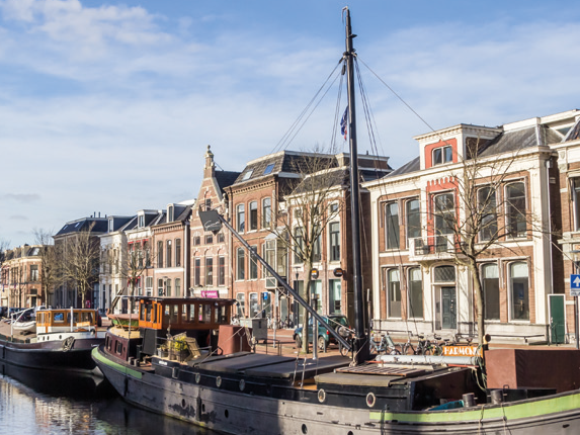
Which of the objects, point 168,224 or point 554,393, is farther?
point 168,224

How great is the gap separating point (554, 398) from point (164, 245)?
5484cm

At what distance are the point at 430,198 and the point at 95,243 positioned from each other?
47.1 meters

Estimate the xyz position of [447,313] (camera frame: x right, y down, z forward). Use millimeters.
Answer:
(8133, 5017, 38537)

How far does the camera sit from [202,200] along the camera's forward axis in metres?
60.3

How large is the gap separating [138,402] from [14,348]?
15282mm

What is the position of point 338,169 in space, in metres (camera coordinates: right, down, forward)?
(2.99, -3.01, 46.22)

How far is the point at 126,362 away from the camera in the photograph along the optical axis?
88.8 feet

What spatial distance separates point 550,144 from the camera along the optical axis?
3510cm

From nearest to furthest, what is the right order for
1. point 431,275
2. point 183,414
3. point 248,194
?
1. point 183,414
2. point 431,275
3. point 248,194

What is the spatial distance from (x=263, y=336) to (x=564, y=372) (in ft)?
77.0

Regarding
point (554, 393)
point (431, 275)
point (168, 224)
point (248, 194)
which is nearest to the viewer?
point (554, 393)

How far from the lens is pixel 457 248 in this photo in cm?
3289

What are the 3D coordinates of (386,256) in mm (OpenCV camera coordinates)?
(5457, 2275, 42304)

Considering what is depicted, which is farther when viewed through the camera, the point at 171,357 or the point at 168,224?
the point at 168,224

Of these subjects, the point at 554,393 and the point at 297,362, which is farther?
the point at 297,362

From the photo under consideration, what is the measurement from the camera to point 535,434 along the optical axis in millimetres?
13661

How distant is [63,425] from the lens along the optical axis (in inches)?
890

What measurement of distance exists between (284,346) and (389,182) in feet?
40.0

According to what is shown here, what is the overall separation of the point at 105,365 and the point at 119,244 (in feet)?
150

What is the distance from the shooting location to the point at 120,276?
66240 millimetres

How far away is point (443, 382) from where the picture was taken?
16.0 m

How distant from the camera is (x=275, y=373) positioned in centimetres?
1856
